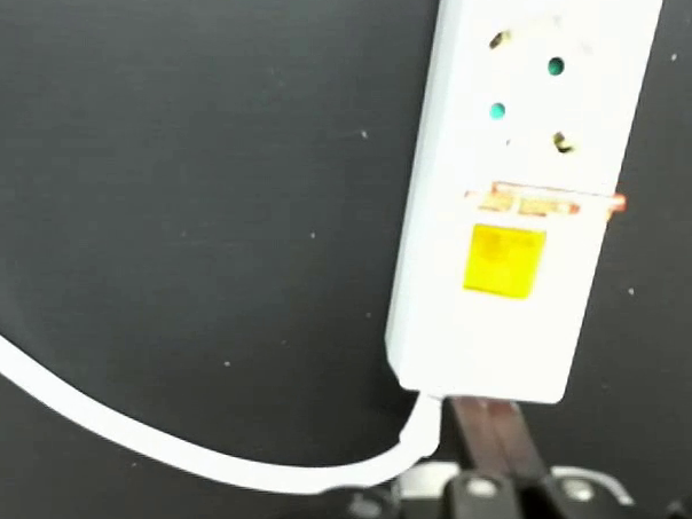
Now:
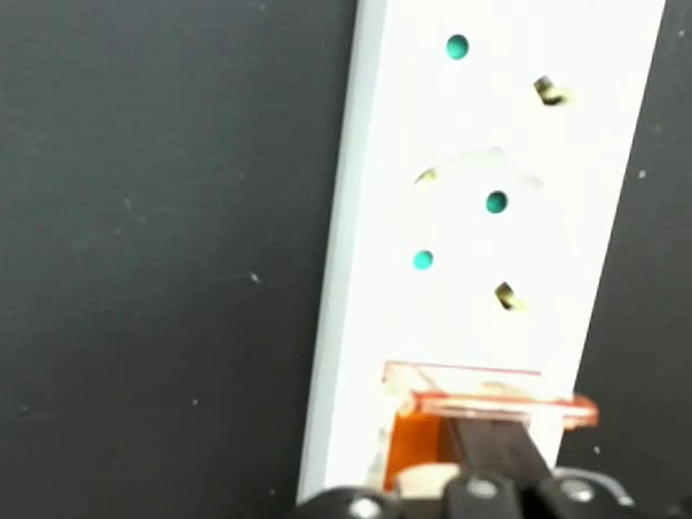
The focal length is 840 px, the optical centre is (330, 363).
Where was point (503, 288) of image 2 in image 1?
[558, 136]
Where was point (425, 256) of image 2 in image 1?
[499, 107]
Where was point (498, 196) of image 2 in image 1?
[557, 61]
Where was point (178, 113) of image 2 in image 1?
[313, 0]
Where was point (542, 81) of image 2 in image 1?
out of view
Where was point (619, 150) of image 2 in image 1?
[651, 22]
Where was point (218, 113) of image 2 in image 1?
[343, 1]
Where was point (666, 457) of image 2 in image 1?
[690, 301]
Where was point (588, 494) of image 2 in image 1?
on the gripper
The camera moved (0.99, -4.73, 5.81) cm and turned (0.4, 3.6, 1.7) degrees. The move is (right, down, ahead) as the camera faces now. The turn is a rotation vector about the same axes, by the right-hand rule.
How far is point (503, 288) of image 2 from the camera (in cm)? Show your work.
In image 1: (558, 136)
Lens distortion: small
Corrected for the turn = (558, 136) rotated by (-0.4, -3.6, -1.7) degrees = (495, 140)
Parallax in y = 140 - 288 = -148 px
Pixels from centre = 140 - 363 = -223 px
Depth = (focal length * move down - pixels from centre * move ahead) / parallax = (840 * (-4.73) - (-223) * 5.81) / (-148) = (-3973.2 - (-1295.63)) / (-148) = -2677.57 / (-148) = 18.1 cm
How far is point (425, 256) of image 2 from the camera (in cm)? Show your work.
In image 1: (499, 107)
Lens distortion: small
Corrected for the turn = (499, 107) rotated by (-0.4, -3.6, -1.7) degrees = (437, 112)
Parallax in y = 112 - 256 = -144 px
Pixels from centre = 112 - 363 = -251 px
Depth = (focal length * move down - pixels from centre * move ahead) / parallax = (840 * (-4.73) - (-251) * 5.81) / (-144) = (-3973.2 - (-1458.31)) / (-144) = -2514.89 / (-144) = 17.5 cm
